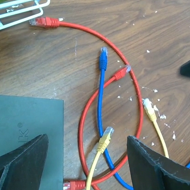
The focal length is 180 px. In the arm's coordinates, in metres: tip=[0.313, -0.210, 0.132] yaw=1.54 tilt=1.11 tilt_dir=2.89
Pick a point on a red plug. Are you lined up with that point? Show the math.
Red plug: at (71, 185)
Where the gripper would land if lowered vertically: (59, 143)
Offset right in the picture: about 0.022 m
Offset up in the picture: about -0.055 m
Picture right, in the arm's axes = (cos(yaw), sin(yaw)) = (cos(1.54), sin(1.54)) = (0.031, 1.000)
Picture up, in the arm's axes = (-sin(yaw), cos(yaw)) = (-1.000, 0.031)
Move = offset right * picture right + offset up * picture up = 0.022 * (0.031, 1.000) + (-0.055) * (-1.000, 0.031) = (0.056, 0.020) m
New position = tip + move = (0.313, -0.210) + (0.056, 0.020) = (0.369, -0.190) m
Distance to move = sqrt(0.056^2 + 0.020^2) = 0.059 m
Lined up (within 0.02 m)? 0.059 >= 0.02, so no
